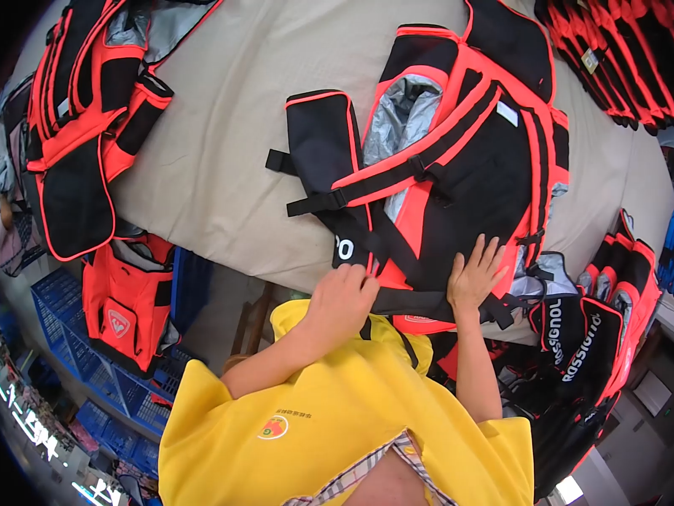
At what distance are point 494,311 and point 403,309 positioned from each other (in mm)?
237

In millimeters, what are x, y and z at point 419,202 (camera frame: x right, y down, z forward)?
(134, -83, 402)

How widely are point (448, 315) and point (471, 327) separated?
0.252 feet

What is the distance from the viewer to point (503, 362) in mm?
1011

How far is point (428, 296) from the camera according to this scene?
1.629 feet

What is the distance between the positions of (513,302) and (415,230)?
1.077 ft

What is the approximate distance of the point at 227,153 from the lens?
46.3cm

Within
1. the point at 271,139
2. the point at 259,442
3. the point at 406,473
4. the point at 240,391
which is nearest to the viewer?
the point at 406,473

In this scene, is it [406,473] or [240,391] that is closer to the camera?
[406,473]

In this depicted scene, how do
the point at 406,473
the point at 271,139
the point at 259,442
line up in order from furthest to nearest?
the point at 271,139, the point at 259,442, the point at 406,473

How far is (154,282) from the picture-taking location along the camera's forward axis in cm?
79.8

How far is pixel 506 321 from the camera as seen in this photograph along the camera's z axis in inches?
19.44

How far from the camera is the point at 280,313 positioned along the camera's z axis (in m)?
0.531

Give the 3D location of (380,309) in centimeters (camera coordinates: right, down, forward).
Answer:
(7.6, 9.9, 44.6)

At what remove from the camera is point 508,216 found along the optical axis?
1.517 feet

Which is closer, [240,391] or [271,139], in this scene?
[240,391]

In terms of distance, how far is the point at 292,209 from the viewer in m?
0.459

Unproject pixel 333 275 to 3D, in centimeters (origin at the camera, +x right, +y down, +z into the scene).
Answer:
(-0.5, 3.2, 37.2)

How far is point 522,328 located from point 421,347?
0.397 metres

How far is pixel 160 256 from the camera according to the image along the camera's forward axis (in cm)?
88.1

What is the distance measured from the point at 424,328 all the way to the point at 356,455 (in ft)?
1.500

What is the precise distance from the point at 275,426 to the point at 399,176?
0.372 metres

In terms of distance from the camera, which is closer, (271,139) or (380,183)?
(380,183)
